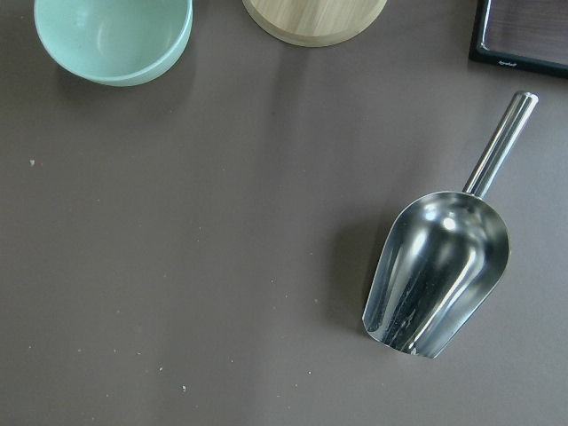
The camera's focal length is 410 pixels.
distance camera to pixel (396, 203)	15 in
pixel (352, 49) depth (from camera)	15 in
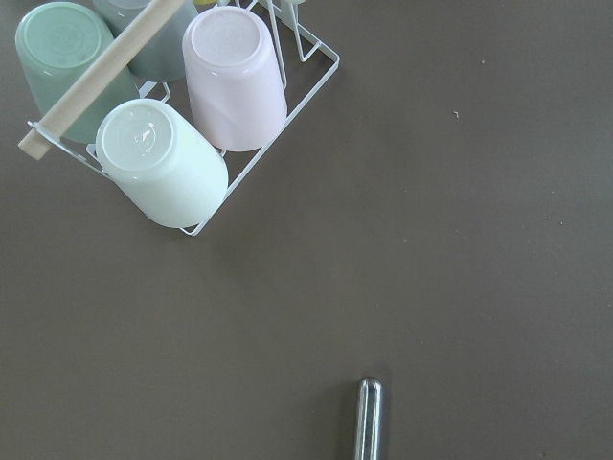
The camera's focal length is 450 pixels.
distance camera to pixel (217, 350)	16 in
pixel (423, 428) depth (from camera)	16 in
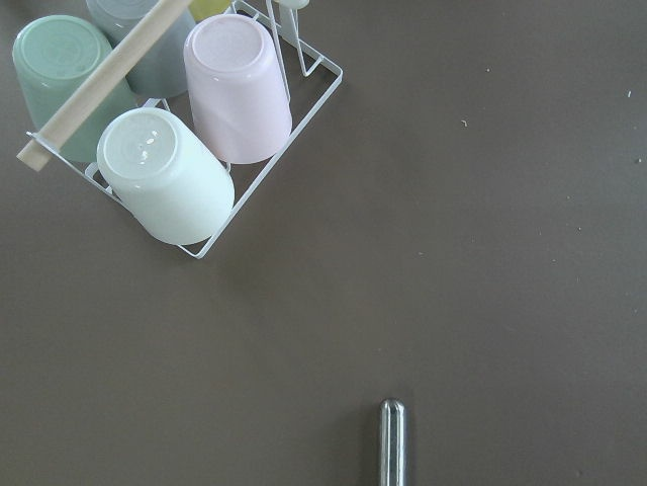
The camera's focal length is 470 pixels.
distance camera to pixel (573, 192)	18 in
pixel (449, 272) depth (from camera)	17 in
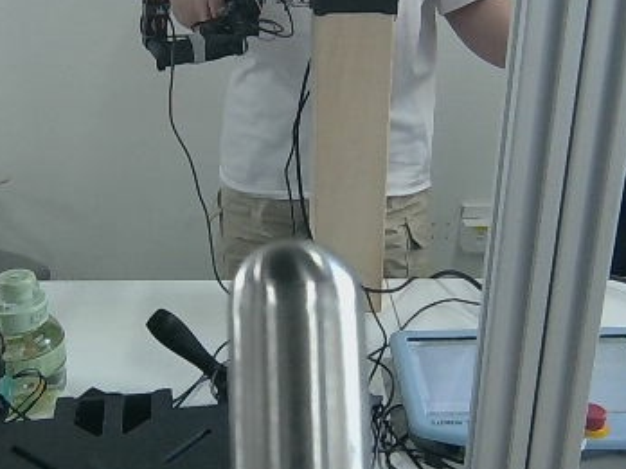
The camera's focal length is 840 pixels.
distance camera to pixel (331, 203)	43 in
pixel (322, 333) depth (from camera)	4 in
